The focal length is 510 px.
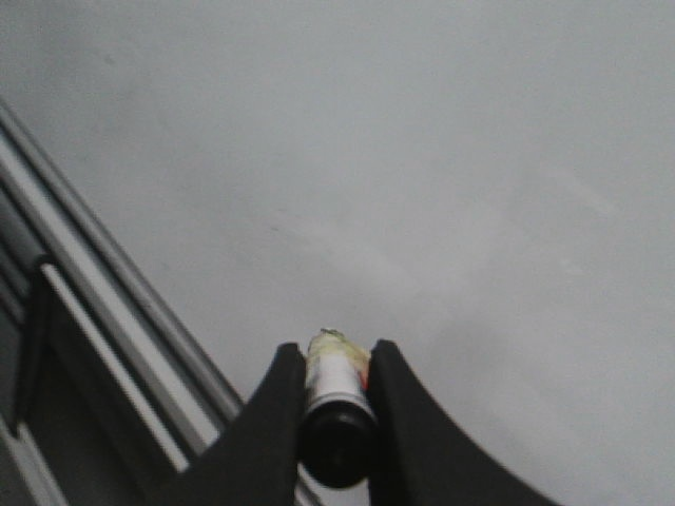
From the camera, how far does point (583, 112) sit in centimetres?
18.5

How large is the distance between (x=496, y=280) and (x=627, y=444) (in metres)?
0.07

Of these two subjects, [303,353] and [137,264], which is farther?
[137,264]

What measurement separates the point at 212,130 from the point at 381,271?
139mm

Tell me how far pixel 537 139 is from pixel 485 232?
0.135 ft

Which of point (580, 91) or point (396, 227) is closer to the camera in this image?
point (580, 91)

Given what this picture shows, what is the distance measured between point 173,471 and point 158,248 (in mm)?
183

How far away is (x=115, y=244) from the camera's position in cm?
40.1

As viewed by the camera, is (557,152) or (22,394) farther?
(22,394)

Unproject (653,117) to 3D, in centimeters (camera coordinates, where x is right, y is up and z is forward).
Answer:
(10.3, 4.1, 17.3)

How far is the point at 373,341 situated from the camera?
0.849ft

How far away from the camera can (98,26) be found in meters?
0.37

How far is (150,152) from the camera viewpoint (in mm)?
353

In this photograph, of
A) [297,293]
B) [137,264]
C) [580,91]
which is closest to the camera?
[580,91]

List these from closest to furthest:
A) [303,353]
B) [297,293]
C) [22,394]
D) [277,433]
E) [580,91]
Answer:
[277,433] → [303,353] → [580,91] → [297,293] → [22,394]

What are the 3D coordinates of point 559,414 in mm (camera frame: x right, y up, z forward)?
(86, -68, 206)

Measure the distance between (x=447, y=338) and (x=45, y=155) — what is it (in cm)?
39.5

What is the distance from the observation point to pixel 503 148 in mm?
203

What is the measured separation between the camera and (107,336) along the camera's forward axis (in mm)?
444

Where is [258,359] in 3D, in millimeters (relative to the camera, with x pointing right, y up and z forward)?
(-50, -72, 314)

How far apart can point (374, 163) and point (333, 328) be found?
90mm

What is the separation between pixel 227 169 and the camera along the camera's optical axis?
30.5 cm

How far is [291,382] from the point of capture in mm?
93
